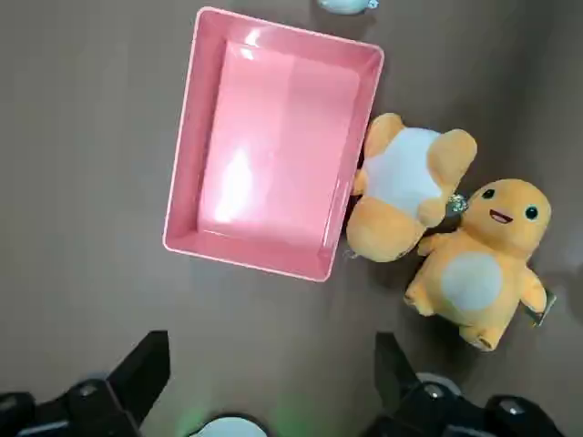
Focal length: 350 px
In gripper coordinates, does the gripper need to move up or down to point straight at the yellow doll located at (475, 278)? down
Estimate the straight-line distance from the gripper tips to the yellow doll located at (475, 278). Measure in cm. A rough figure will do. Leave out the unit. 43
